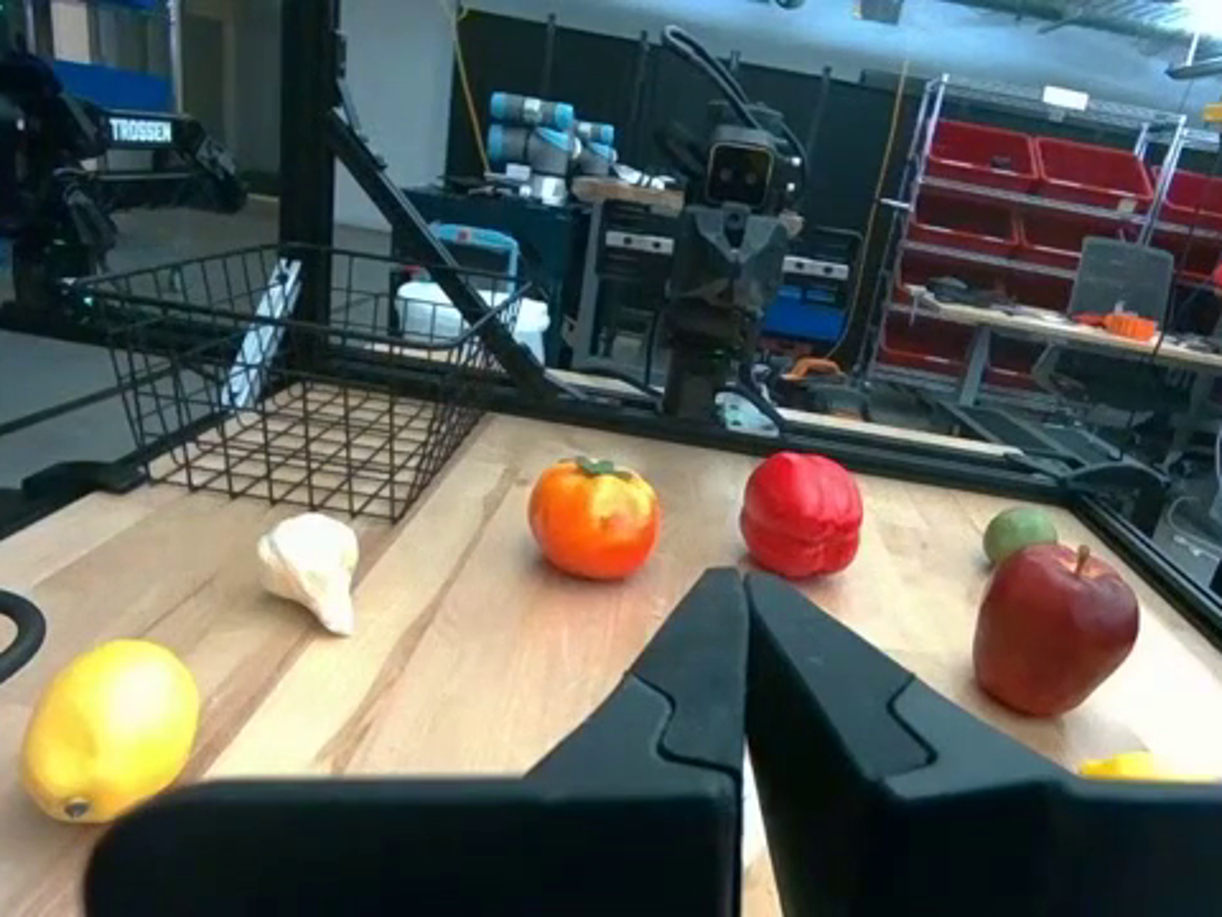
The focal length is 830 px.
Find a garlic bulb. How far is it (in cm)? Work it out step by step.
Location: (311, 546)
Edges: (264, 569), (353, 576)
Apparent size = sqrt((353 - 264)**2 + (576 - 569)**2) = 89 px
True size ~ 4.1 cm
Distance = focal length * true size / apparent size = 830 * 4.1 / 89 = 38.2 cm
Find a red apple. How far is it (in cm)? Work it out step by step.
Location: (1057, 625)
Edges: (985, 690), (1109, 566)
Apparent size = sqrt((1109 - 985)**2 + (690 - 566)**2) = 175 px
True size ~ 9.0 cm
Distance = focal length * true size / apparent size = 830 * 9.0 / 175 = 42.7 cm
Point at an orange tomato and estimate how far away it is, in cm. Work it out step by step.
Location: (594, 500)
Edges: (530, 519), (658, 519)
Apparent size = 658 - 530 = 128 px
True size ~ 7.4 cm
Distance = focal length * true size / apparent size = 830 * 7.4 / 128 = 48.0 cm
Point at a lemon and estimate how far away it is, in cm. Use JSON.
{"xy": [108, 747], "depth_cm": 26.2}
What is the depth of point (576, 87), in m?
3.639
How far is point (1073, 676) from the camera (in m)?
0.404
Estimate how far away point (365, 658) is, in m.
0.385
